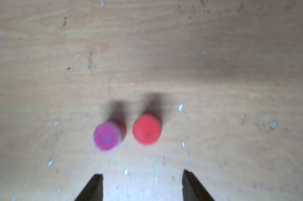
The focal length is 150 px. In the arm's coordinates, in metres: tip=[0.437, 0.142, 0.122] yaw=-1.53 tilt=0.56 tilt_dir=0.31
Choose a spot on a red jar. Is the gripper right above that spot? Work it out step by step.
Red jar: pixel (146, 130)
Where the gripper would land: (153, 141)
Gap right in the image ≈ -0.005 m
Gap up in the image ≈ 0.019 m
Image right, in the arm's axes = (cos(yaw), sin(yaw)) = (cos(-1.53), sin(-1.53)) = (0.041, -0.999)
Image up, in the arm's axes = (-sin(yaw), cos(yaw)) = (0.999, 0.041)
Move = gap right × image right + gap up × image up = -0.005 × (0.041, -0.999) + 0.019 × (0.999, 0.041) = (0.019, 0.006) m
New position = tip + move = (0.437, 0.142) + (0.019, 0.006) = (0.456, 0.148) m
Distance to move = √(0.019² + 0.006²) = 0.01992 m
Lined up (within 0.02 m)? 0.01992 < 0.02, so yes
